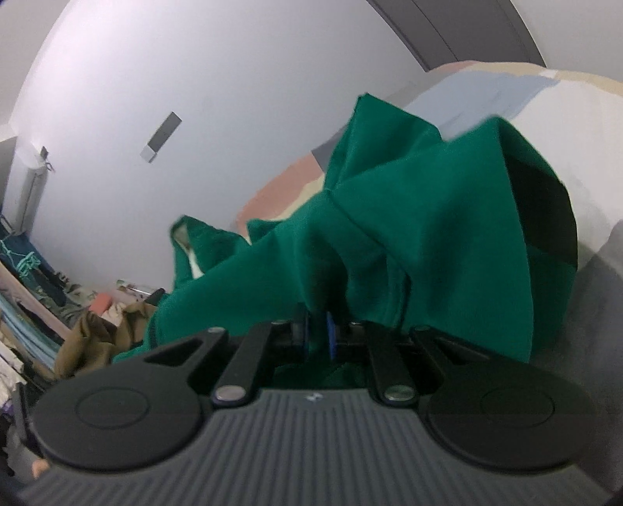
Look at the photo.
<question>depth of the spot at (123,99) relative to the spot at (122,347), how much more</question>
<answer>around 2.3 feet</answer>
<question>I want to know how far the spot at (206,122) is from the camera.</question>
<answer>around 4.8 feet</answer>
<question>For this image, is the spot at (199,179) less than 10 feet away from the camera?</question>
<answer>yes</answer>
